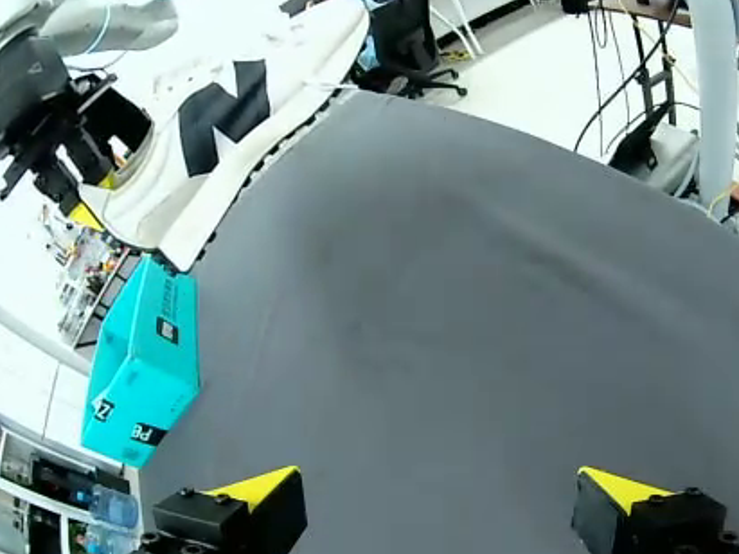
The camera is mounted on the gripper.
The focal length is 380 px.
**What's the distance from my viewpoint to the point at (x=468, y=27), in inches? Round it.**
106 in

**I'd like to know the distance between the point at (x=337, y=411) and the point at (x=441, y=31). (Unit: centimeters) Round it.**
368 cm

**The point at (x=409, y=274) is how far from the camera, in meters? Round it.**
0.47 m

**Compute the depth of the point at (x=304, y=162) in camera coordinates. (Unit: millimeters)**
926 mm

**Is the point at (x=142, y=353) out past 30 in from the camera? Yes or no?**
no

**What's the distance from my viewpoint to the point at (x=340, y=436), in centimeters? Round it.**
39 cm

